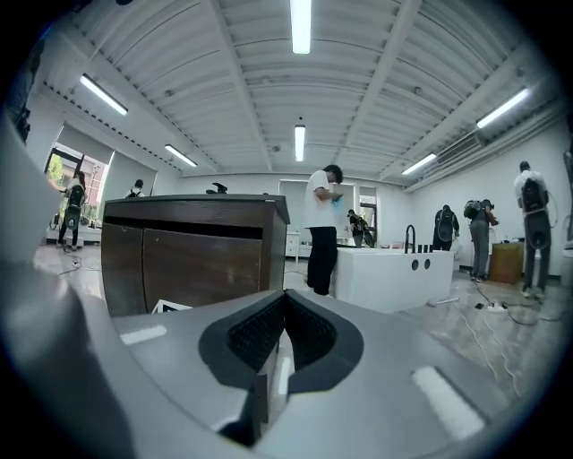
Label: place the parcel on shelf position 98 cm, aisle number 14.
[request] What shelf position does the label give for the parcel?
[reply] The label gives a shelf position of 98 cm.
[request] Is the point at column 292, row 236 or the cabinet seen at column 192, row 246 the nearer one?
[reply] The cabinet seen at column 192, row 246, I think.
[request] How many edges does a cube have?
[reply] Twelve edges
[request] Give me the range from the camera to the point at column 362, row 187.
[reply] 14 ft.
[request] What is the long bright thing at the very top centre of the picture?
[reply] A ceiling light
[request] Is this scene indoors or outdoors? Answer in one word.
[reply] Indoors
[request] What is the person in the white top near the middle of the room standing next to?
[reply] A white counter
